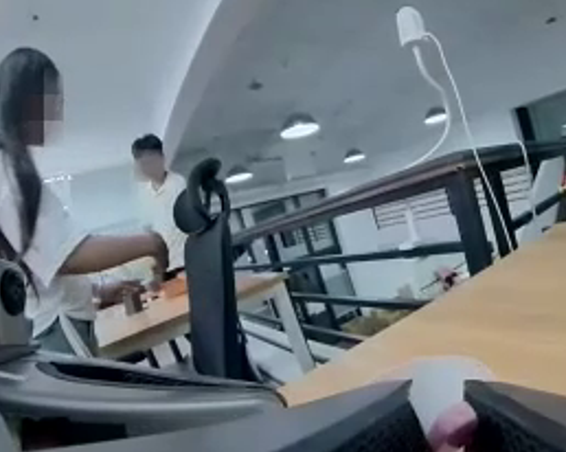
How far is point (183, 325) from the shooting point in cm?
122.7

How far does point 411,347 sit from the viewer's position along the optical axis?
37.6 cm

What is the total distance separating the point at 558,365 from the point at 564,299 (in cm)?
14.4

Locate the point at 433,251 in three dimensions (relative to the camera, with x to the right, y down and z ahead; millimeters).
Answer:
(389, 72, 823)

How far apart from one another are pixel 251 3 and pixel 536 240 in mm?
1785

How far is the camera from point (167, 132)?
341.7 centimetres

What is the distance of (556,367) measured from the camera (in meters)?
0.203

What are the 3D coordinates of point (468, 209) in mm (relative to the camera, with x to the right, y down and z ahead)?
(425, -38, 695)

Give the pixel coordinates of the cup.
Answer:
[442, 376]

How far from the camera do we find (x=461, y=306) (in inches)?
16.83

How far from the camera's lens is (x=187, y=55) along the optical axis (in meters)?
2.299

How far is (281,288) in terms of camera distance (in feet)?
4.816

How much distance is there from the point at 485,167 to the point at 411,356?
57.7 centimetres

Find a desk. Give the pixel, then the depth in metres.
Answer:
(159,323), 1.223 metres

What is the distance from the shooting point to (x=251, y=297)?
1413mm

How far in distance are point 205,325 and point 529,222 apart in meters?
0.986
